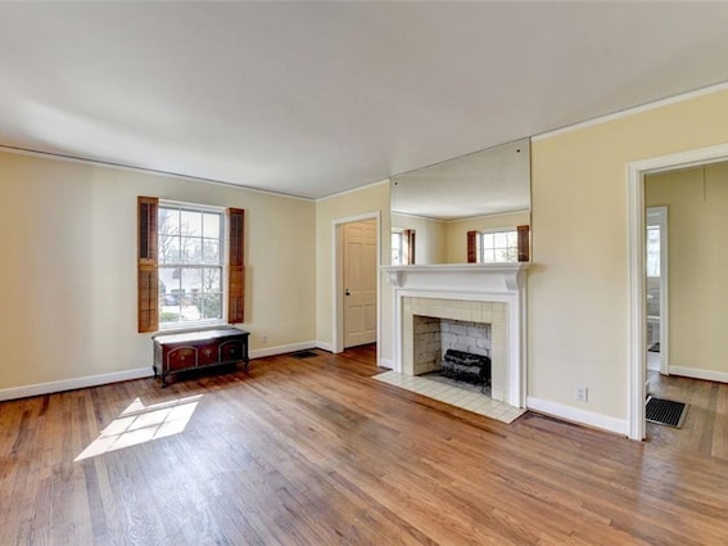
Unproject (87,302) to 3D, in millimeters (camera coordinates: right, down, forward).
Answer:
(-3100, 332, 3800)

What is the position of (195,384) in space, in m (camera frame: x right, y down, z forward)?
(-1.96, 1.30, 3.99)

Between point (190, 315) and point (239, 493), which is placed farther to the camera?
point (190, 315)

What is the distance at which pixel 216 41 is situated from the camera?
186 centimetres

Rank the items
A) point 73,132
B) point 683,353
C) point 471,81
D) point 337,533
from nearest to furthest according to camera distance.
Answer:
point 337,533
point 471,81
point 73,132
point 683,353

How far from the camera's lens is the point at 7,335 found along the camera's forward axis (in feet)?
11.0

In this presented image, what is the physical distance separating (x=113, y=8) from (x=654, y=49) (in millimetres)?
2828

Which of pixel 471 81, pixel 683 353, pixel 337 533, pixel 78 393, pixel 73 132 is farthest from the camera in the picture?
pixel 683 353

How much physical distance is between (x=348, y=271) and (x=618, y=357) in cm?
383

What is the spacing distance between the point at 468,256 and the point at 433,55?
84.1 inches

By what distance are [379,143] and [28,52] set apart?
2.52 meters

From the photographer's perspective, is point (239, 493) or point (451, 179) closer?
point (239, 493)

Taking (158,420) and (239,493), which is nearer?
(239,493)

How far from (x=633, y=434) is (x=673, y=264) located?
2.65 m

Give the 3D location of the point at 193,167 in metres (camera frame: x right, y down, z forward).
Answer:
(-2.03, -1.25, 4.08)

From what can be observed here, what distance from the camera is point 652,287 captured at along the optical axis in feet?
17.8

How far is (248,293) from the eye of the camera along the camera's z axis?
5.11 m

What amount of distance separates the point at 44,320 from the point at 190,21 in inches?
141

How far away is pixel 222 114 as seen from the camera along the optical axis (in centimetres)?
271

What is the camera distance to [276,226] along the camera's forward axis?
5417mm

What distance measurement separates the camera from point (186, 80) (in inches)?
86.8

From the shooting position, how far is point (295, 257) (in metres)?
5.66

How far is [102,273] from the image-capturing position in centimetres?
389
